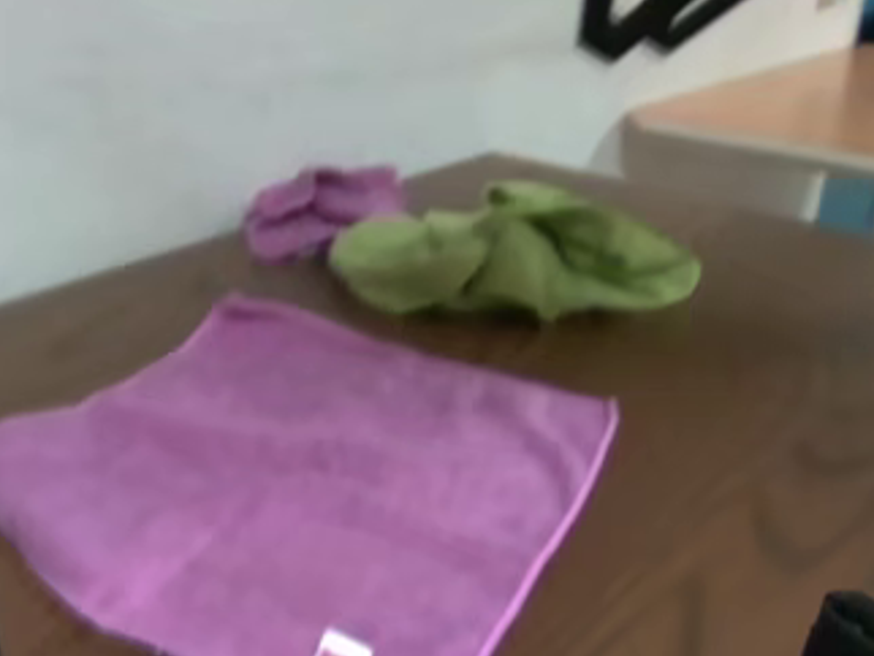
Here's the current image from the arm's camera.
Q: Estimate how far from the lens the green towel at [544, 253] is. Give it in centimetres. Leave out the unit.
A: 70.6
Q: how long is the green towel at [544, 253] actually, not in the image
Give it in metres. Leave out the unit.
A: 0.287
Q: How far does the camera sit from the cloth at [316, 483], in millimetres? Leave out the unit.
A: 470
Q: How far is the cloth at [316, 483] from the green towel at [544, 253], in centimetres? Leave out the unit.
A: 31.9
